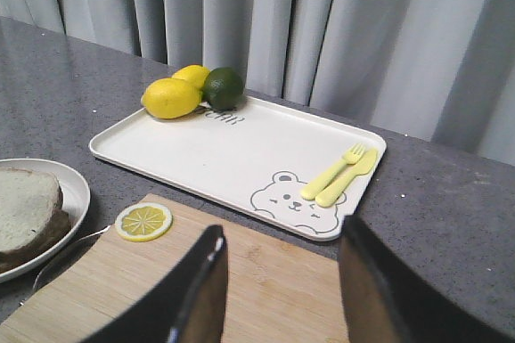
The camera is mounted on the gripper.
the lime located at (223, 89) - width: 2.5 inches
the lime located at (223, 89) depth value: 27.6 inches
